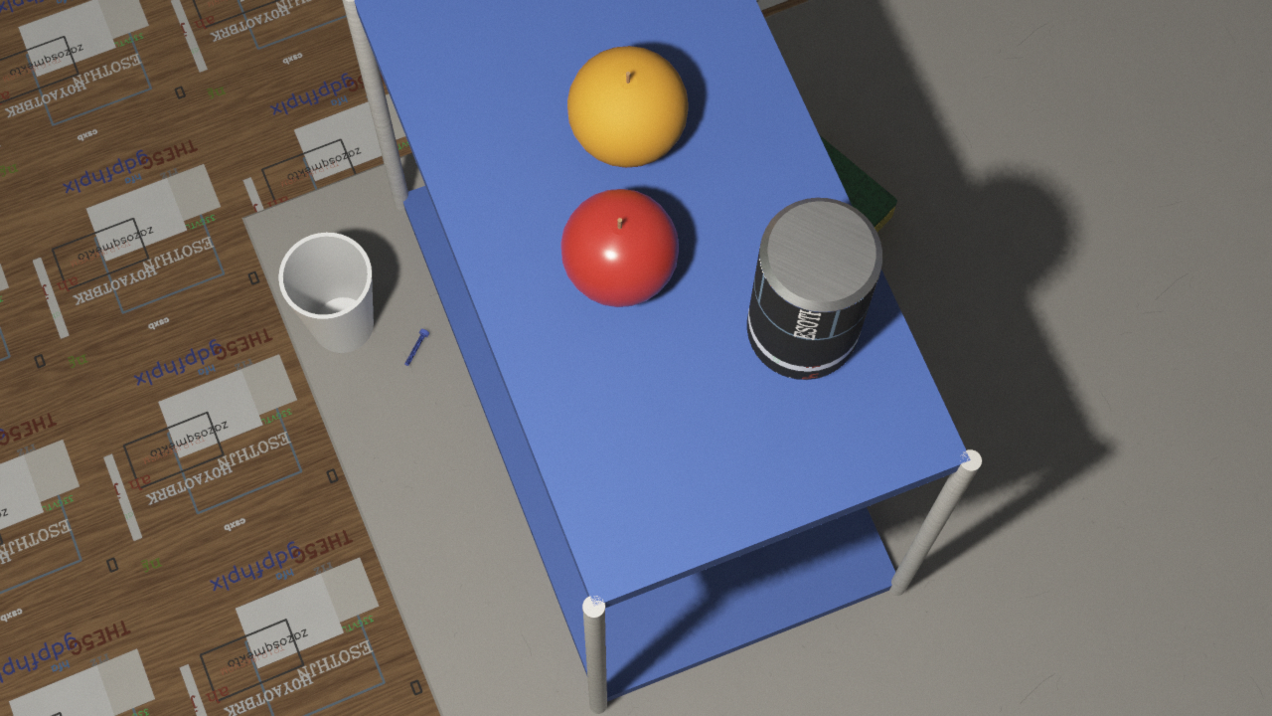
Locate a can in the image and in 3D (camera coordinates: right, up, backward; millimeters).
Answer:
[813, 287], at (94, 37, -1093)

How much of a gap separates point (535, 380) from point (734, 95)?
220 millimetres

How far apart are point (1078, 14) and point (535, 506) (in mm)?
597

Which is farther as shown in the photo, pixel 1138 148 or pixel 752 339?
pixel 1138 148

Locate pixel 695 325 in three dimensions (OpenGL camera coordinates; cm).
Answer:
(3.5, 1.9, -121.5)

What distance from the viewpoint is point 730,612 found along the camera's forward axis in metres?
1.476

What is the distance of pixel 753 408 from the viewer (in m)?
1.199

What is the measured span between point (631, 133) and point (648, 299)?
9.9cm

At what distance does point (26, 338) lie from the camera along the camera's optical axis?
239.7 centimetres

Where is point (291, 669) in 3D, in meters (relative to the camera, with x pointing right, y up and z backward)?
(-0.380, -0.344, -2.273)

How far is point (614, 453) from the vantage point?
3.900ft

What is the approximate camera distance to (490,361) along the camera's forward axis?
153.7 centimetres

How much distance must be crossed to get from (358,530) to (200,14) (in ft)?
2.265

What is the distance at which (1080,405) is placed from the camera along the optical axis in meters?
1.547

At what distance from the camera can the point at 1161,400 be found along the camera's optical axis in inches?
60.99

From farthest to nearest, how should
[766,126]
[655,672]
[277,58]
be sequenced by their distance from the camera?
[277,58], [655,672], [766,126]

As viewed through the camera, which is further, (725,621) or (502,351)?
(725,621)

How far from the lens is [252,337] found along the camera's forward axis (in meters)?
2.400
